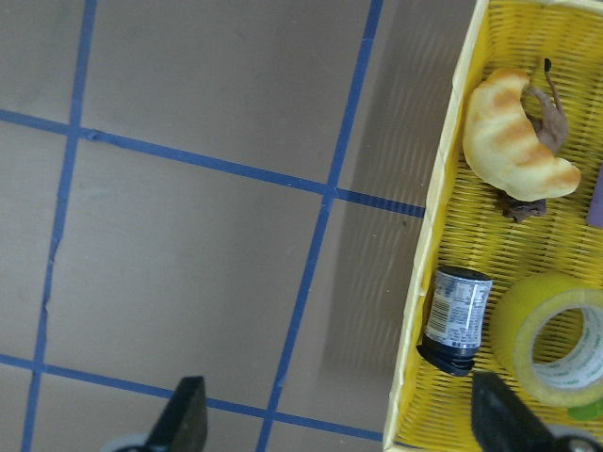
[INFO] measured depth of pixel (286, 246) (cm): 41
[INFO] distance camera to the yellow basket at (427, 282) (cm): 37
